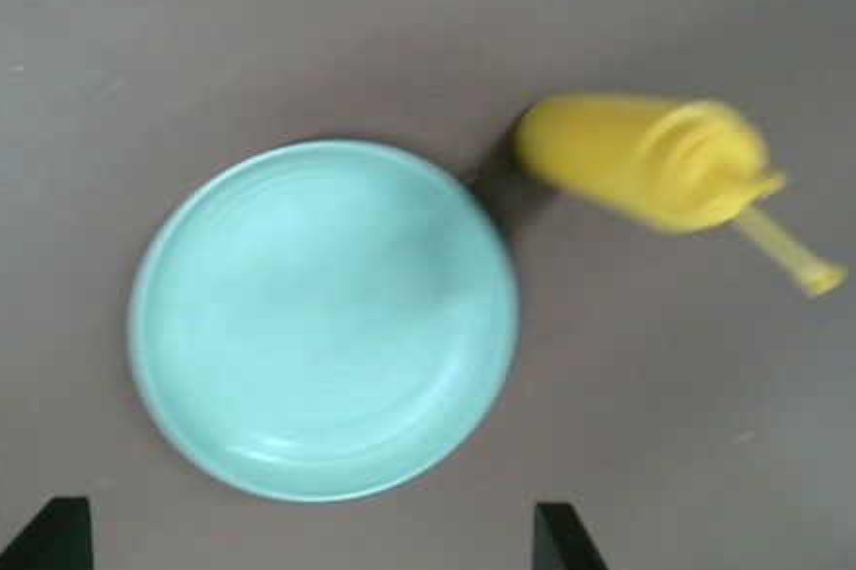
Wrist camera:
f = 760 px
Q: Is the yellow squeeze bottle inside 30 cm of the manipulator's finger tips? Answer yes or no.
A: yes
Q: How far past the fingertips, in the pointing direction, is the mint-green plate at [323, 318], in cm?
A: 25 cm
Q: For this frame, decide whether the end effector is aligned with the mint-green plate to within 3.2 cm. Answer yes or no.
A: yes
